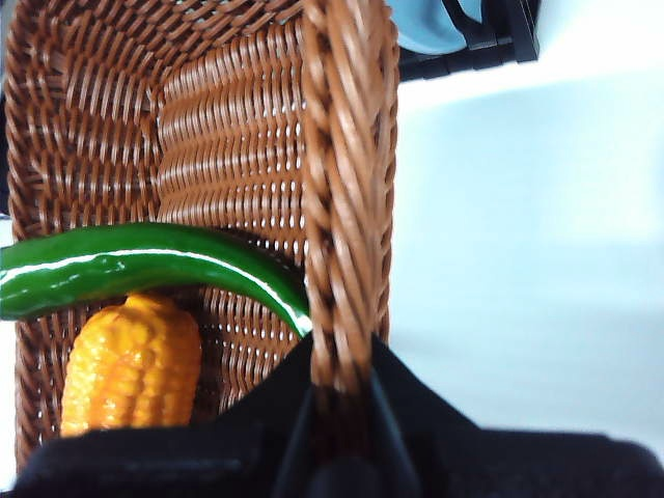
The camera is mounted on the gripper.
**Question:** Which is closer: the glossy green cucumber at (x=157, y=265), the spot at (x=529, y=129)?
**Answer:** glossy green cucumber at (x=157, y=265)

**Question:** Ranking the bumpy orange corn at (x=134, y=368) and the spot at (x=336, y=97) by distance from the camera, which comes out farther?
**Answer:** bumpy orange corn at (x=134, y=368)

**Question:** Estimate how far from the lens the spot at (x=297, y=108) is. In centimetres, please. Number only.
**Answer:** 17.9

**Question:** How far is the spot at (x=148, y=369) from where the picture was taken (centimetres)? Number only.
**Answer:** 17.7

